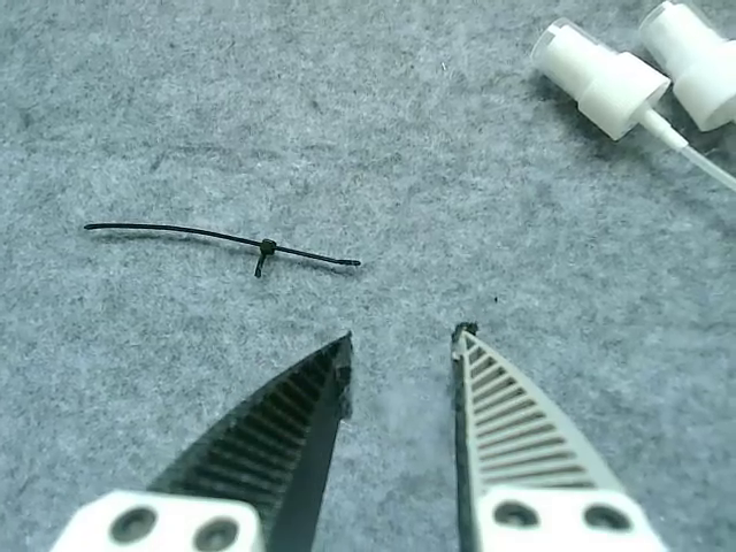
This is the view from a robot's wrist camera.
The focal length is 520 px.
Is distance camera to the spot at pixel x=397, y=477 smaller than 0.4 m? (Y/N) Y.
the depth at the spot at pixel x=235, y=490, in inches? 3.3
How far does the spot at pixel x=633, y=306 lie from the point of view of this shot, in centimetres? 16.5
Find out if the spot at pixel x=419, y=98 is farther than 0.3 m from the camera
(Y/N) N.
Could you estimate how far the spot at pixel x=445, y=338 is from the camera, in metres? 0.173
